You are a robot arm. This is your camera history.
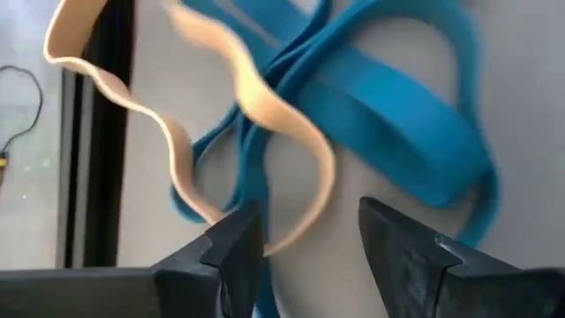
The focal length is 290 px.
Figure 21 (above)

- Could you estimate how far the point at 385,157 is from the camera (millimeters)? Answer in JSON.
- {"answer_mm": 103}
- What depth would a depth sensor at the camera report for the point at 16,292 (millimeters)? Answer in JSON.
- {"answer_mm": 36}
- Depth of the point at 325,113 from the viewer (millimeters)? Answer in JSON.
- {"answer_mm": 112}
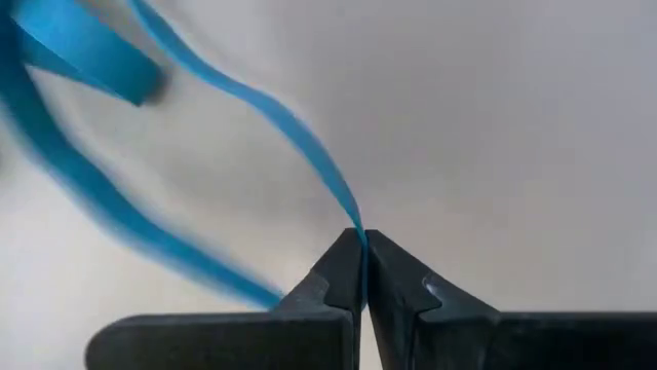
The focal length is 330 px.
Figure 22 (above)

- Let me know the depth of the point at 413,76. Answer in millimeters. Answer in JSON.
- {"answer_mm": 116}
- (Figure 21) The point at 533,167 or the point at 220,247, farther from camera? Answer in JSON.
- {"answer": "point at 533,167"}
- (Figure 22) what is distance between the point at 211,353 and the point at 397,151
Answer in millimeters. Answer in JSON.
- {"answer_mm": 101}
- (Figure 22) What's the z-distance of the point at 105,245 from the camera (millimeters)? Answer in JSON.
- {"answer_mm": 138}
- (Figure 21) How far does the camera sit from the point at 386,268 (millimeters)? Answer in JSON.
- {"answer_mm": 84}
